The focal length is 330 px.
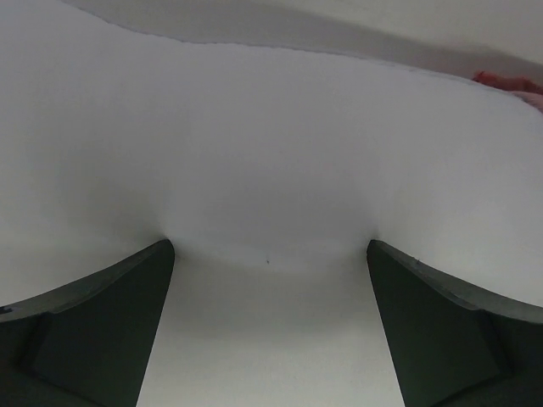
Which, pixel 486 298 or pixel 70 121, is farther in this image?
pixel 70 121

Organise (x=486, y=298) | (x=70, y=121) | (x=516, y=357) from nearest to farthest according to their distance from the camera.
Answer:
(x=516, y=357)
(x=486, y=298)
(x=70, y=121)

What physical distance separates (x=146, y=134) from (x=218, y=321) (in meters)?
0.091

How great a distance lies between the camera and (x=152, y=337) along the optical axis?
125 millimetres

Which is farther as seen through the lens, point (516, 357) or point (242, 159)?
point (242, 159)

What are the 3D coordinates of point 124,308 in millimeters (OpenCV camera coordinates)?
(-46, 30, 101)

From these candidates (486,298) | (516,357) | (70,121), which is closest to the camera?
(516,357)

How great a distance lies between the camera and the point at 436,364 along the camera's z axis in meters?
0.088

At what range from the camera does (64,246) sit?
0.476 feet

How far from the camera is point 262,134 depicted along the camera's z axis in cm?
14.1

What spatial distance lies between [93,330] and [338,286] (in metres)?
0.108

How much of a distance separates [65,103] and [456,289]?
0.155 m

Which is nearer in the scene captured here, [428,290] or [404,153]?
[428,290]

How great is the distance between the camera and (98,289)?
0.295ft

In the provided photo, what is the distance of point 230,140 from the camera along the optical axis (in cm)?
14.0

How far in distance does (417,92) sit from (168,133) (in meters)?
0.108

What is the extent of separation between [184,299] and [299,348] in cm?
6.1

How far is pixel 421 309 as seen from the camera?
0.318 ft

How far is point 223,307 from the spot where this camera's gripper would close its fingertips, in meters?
0.038

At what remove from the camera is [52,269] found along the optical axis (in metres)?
0.146

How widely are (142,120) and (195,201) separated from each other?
0.040 meters

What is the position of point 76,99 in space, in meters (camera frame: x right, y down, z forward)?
(-0.080, -0.044, 0.134)

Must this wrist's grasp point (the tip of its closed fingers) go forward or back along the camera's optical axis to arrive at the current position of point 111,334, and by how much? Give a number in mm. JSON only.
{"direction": "back", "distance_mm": 56}

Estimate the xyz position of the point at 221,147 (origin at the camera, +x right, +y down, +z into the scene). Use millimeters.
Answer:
(-22, -26, 141)

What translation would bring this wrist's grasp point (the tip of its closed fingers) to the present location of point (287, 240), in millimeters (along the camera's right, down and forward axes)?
(8, -3, 2)

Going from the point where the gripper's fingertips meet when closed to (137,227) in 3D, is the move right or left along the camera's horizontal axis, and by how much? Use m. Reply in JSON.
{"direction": "left", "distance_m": 0.058}

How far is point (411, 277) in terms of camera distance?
0.339 ft
